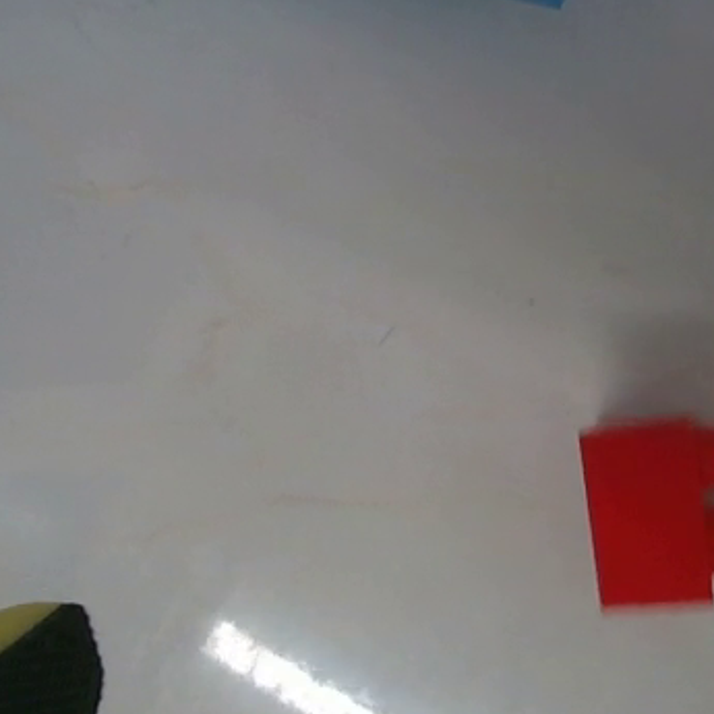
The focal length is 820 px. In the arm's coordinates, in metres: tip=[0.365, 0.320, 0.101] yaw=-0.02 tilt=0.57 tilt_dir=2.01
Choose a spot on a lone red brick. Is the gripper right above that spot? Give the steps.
Lone red brick: pixel (659, 514)
Spot straight below the gripper: (551, 526)
Gap right in the picture ≈ 0.023 m
Gap up in the picture ≈ 0.008 m
Picture right, in the arm's axes = (cos(yaw), sin(yaw)) = (cos(-0.02), sin(-0.02)) = (1.000, -0.020)
Picture up, in the arm's axes = (-sin(yaw), cos(yaw)) = (0.020, 1.000)
Move = gap right × picture right + gap up × picture up = 0.023 × (1.000, -0.020) + 0.008 × (0.020, 1.000) = (0.023, 0.008) m
Goal = tip + move = (0.365, 0.320) + (0.023, 0.008) = (0.388, 0.328) m
Distance to move = √(0.023² + 0.008²) = 0.024 m
Lined up (within 0.02 m)? 0.024 ≥ 0.02, so no
